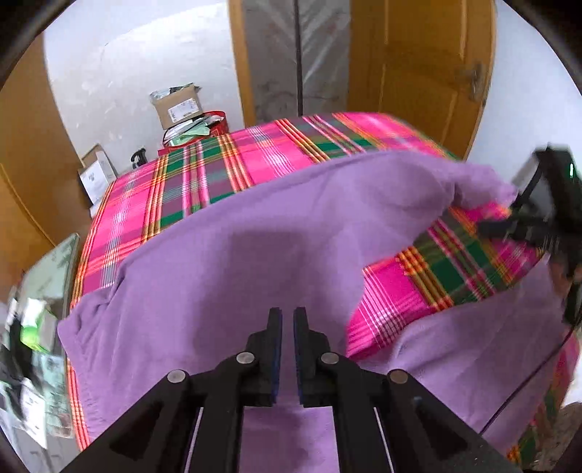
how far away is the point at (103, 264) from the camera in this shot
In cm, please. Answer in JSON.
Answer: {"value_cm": 23.4}
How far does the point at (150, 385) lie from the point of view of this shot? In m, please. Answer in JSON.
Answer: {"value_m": 0.139}
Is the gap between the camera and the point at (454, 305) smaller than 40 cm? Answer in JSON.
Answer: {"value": true}
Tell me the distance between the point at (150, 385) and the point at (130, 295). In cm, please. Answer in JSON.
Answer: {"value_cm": 9.9}
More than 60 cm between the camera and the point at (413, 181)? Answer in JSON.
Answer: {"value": false}
